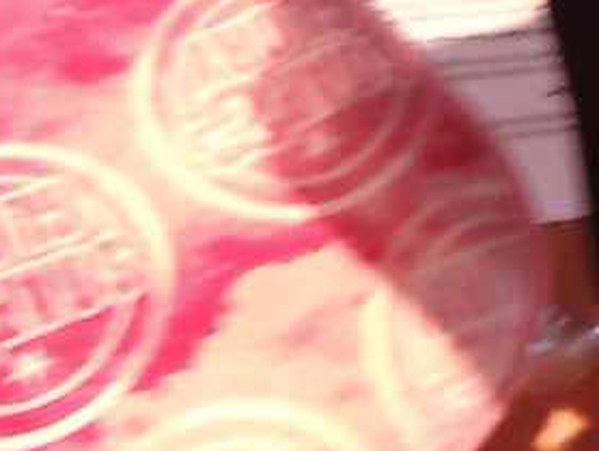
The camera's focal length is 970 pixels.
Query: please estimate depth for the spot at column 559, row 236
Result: ~276mm
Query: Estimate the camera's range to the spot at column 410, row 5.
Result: ~310mm
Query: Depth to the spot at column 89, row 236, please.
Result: ~178mm
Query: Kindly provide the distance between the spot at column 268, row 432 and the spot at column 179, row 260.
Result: ~35mm
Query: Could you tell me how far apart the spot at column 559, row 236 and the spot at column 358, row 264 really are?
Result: ~121mm
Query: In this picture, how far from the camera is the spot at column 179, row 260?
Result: ~175mm
